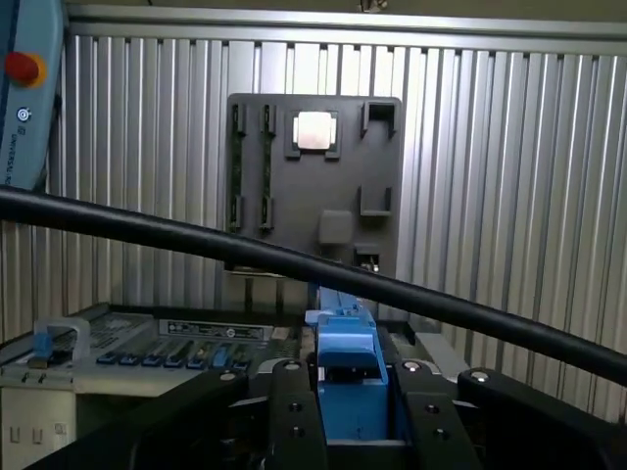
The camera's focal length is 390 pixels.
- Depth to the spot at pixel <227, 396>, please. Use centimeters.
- roughly 9.9 cm
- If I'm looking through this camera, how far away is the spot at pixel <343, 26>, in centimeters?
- roughly 45.9 cm
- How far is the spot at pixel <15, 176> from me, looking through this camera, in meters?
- roughly 0.446 m
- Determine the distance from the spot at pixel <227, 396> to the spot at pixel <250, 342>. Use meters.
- roughly 0.375 m
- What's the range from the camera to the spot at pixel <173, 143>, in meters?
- roughly 0.472 m
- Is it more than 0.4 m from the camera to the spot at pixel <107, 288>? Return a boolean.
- true
